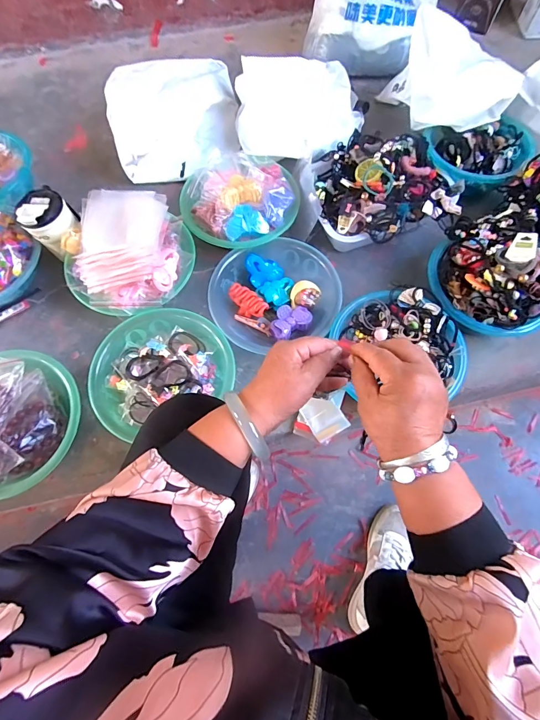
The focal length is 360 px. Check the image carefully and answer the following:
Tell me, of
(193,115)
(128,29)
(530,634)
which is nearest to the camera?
(530,634)

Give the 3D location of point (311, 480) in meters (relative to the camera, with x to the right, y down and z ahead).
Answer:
(0.091, 0.264, 0.784)

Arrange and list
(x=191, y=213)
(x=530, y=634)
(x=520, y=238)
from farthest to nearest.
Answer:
(x=191, y=213) > (x=520, y=238) > (x=530, y=634)

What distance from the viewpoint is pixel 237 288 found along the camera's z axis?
0.69m

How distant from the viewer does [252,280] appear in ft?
2.34

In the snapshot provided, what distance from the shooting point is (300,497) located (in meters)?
0.77

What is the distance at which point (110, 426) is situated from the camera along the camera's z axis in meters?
0.59

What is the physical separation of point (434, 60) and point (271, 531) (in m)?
1.04

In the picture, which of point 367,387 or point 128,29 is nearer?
point 367,387

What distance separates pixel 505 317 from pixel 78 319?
0.80 m

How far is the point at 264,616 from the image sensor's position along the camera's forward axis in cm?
69.1

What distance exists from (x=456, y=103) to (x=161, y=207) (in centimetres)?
66.1

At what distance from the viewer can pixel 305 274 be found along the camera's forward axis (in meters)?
0.73

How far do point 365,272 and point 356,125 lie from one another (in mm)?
378

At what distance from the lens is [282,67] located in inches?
32.60

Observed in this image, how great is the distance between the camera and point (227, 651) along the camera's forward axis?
250 millimetres

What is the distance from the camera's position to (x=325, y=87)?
843 mm

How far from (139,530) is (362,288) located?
616mm

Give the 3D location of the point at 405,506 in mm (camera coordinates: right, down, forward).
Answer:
(112, 121, 297)

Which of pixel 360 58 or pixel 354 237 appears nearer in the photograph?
pixel 354 237

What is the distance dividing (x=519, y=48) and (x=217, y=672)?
162.4 centimetres

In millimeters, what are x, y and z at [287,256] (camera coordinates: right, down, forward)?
(35, -208, 722)

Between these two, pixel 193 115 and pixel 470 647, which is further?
pixel 193 115
